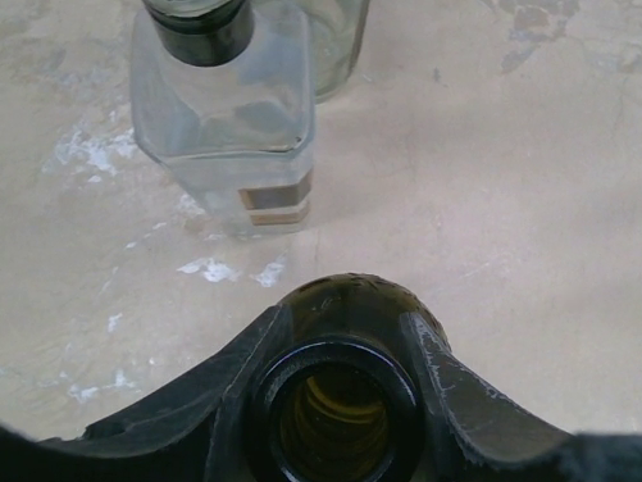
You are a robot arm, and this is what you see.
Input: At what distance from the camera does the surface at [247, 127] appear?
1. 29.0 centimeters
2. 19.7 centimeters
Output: 2. 19.7 centimeters
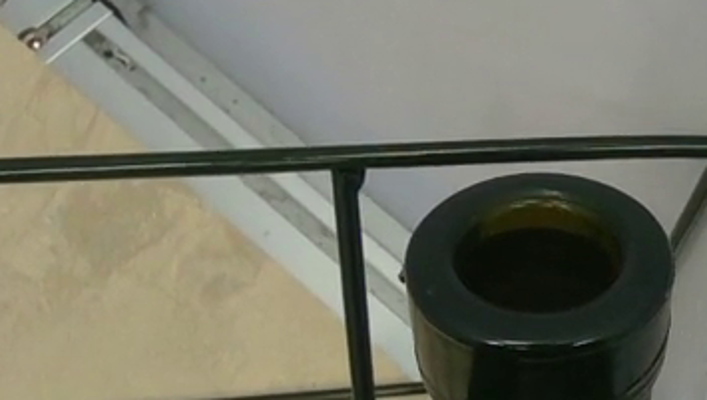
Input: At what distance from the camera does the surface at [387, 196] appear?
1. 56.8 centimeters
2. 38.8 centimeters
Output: 2. 38.8 centimeters
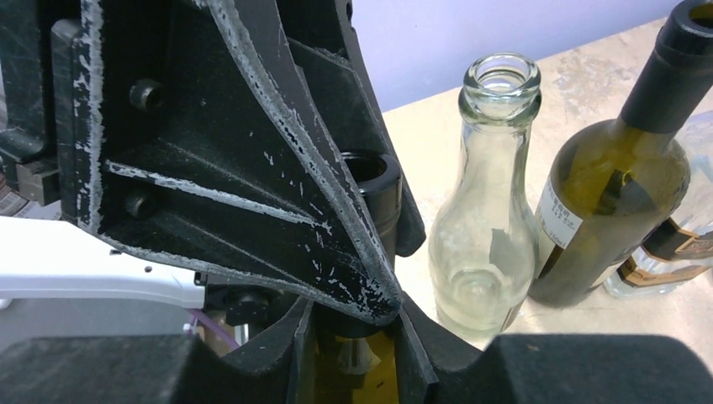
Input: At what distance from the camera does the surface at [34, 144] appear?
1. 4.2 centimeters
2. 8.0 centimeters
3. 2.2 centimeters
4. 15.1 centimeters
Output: 2. 8.0 centimeters
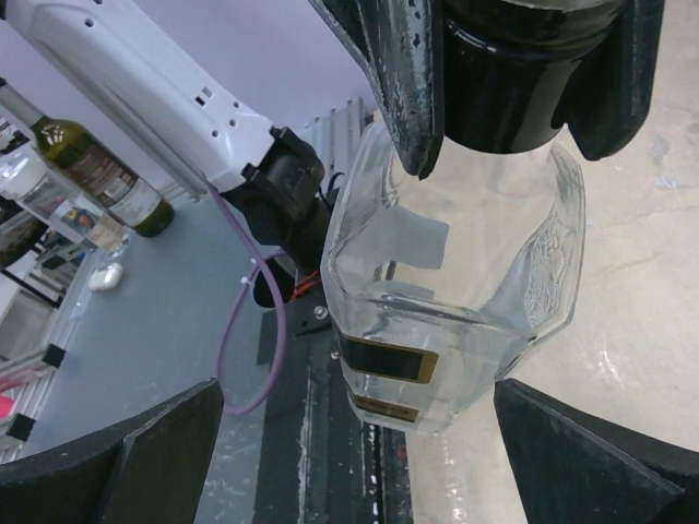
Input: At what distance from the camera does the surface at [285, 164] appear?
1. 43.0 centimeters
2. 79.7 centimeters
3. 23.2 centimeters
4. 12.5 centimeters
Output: 1. 43.0 centimeters
